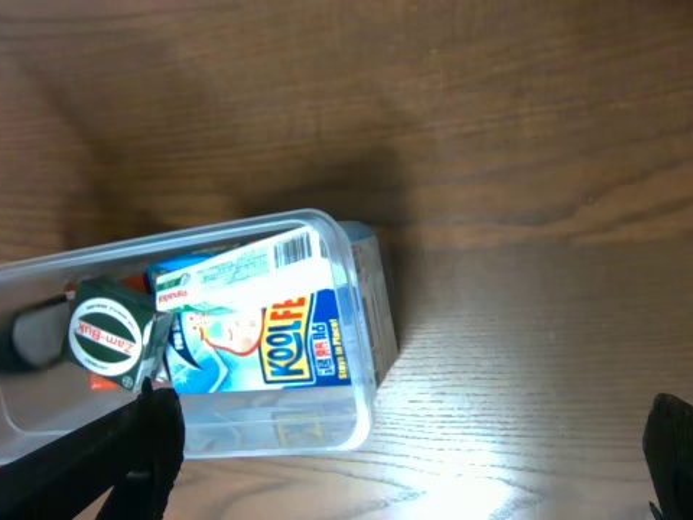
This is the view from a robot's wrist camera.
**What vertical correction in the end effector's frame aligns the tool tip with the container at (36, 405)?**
For the arm to point straight at the container at (36, 405), its up/down shift in the tool frame is 18.7 cm down.

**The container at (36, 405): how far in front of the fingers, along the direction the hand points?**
Approximately 21.2 cm.

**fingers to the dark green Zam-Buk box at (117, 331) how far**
About 30.5 cm.

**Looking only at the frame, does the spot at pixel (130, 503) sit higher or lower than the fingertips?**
In the frame, the spot at pixel (130, 503) appears lower than the fingertips.

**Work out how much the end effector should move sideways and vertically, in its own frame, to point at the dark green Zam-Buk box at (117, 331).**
Move the gripper 20.5 cm to the left and 10.8 cm down.

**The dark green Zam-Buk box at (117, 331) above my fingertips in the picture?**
Yes.

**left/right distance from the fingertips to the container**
It comes to 29.9 cm to the left.

